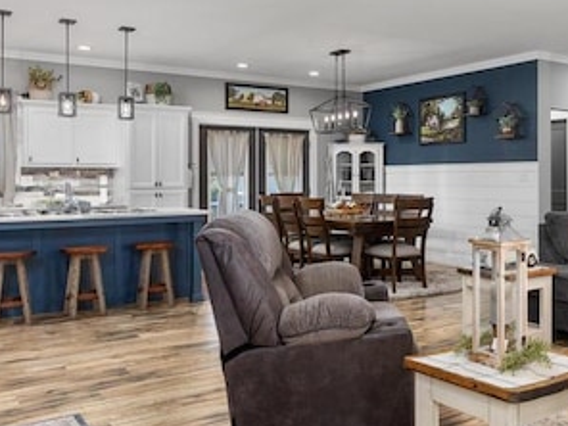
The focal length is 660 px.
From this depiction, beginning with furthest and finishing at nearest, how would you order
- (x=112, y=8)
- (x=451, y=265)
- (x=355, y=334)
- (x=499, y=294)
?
(x=451, y=265) → (x=112, y=8) → (x=355, y=334) → (x=499, y=294)

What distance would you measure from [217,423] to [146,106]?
569cm

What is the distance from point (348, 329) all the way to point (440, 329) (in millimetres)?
2520

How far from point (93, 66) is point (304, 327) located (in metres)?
6.50

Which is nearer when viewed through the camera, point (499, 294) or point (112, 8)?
point (499, 294)

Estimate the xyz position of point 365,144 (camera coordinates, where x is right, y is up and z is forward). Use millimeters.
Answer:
(1259, 1038, 9902)

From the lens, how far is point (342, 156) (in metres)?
10.1

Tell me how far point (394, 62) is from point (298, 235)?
246 cm

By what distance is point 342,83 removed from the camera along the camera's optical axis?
975 cm

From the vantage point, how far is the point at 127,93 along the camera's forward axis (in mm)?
8558

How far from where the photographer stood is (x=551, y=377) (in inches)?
78.8

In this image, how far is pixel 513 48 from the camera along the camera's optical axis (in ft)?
23.0

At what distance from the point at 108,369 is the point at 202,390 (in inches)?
32.5

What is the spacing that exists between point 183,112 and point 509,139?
13.5 feet

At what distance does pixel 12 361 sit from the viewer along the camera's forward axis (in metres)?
4.82

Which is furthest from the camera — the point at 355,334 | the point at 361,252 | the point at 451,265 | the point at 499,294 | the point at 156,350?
the point at 451,265

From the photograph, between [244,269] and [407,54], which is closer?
[244,269]

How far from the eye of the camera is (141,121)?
27.8ft

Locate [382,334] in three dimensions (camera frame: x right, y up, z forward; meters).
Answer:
(0.44, -0.53, 2.87)

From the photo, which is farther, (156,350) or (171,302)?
(171,302)

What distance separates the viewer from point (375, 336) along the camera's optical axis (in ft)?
9.36

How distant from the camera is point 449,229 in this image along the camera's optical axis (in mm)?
8652

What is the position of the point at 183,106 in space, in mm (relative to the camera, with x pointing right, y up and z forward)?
(-1252, 1397, 8943)
